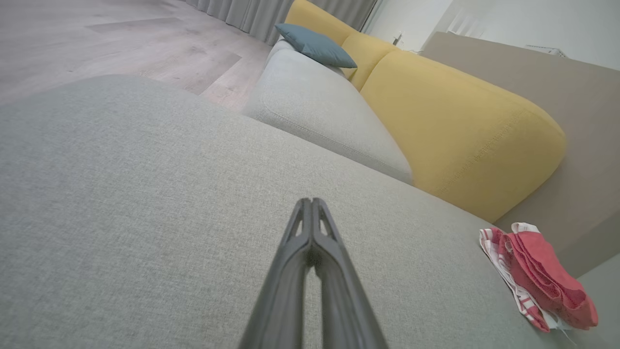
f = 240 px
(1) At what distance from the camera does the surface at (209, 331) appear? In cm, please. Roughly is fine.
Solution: 16
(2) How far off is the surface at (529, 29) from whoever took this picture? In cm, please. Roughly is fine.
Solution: 125
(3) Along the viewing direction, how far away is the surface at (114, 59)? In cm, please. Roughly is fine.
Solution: 108
